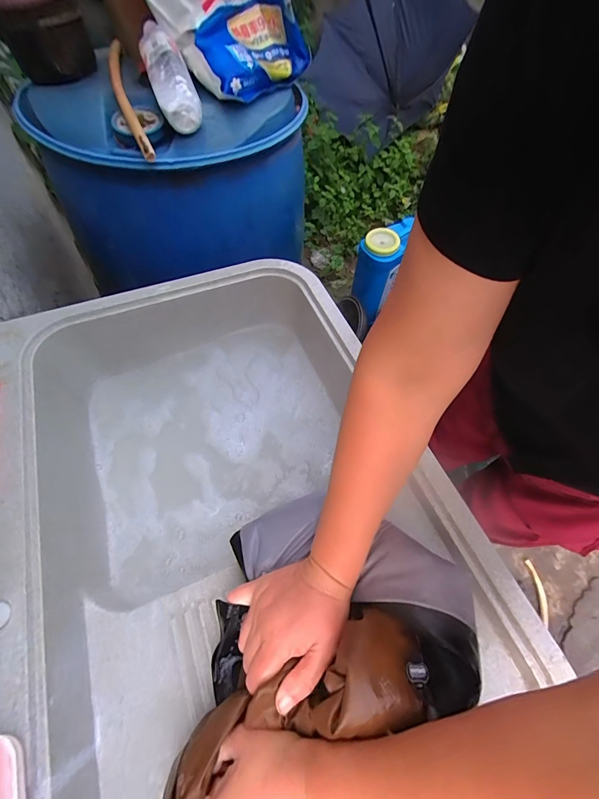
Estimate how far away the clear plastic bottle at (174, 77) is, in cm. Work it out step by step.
Opposite edges: (147, 21), (193, 133)
Physical span ≈ 20.4 cm
Span in pixels = √((193 − 147)² + (133 − 21)²) = 121 px
Focal length ≈ 340 px
Distance = focal length × physical span / span in pixels = 340 × 20.4 / 121 = 57.3 cm
